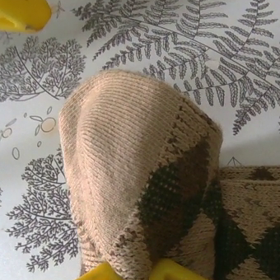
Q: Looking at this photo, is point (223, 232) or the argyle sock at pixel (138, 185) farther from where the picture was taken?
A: point (223, 232)
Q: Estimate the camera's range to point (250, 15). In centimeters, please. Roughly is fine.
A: 17 cm
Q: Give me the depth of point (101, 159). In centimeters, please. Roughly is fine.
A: 9 cm
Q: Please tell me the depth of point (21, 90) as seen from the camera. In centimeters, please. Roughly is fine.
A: 19 cm
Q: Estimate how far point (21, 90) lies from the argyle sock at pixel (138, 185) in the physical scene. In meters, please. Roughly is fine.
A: 0.14 m
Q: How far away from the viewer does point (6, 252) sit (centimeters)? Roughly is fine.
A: 14 cm
